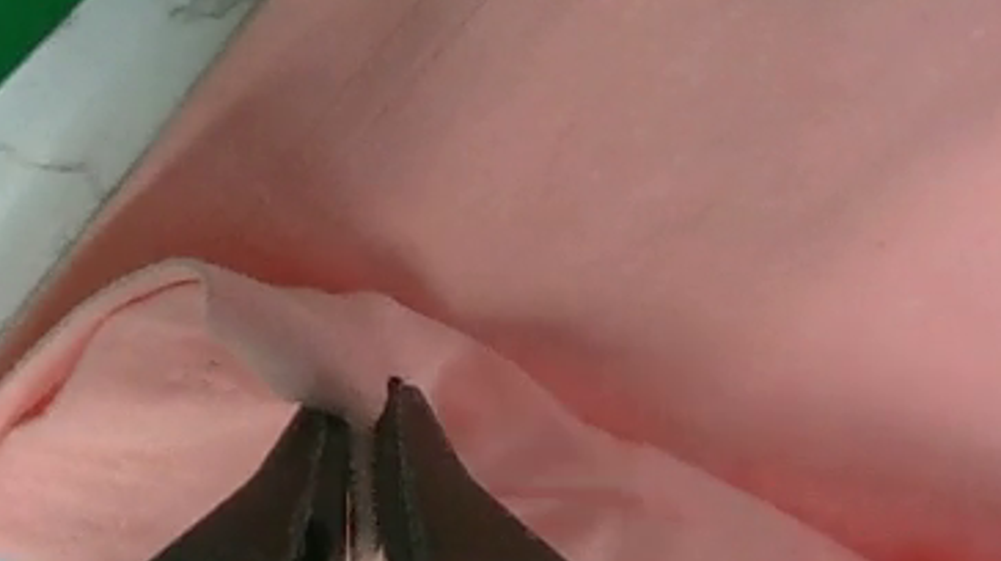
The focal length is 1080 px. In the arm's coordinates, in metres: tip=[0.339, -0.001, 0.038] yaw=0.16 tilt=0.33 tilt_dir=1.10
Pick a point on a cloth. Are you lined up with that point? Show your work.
Cloth: at (738, 100)
Going straight down, the gripper lands at: (354, 388)
Gap right in the picture ≈ 0.064 m
Gap up in the picture ≈ 0.028 m
Picture right, in the arm's axes = (cos(yaw), sin(yaw)) = (cos(0.16), sin(0.16)) = (0.987, 0.159)
Picture up, in the arm's axes = (-sin(yaw), cos(yaw)) = (-0.159, 0.987)
Move = gap right × picture right + gap up × picture up = 0.064 × (0.987, 0.159) + 0.028 × (-0.159, 0.987) = (0.059, 0.038) m
Target = tip + move = (0.339, -0.001) + (0.059, 0.038) = (0.398, 0.037) m
Distance to move = √(0.059² + 0.038²) = 0.070 m
Lined up (within 0.02 m)? 0.070 ≥ 0.02, so no
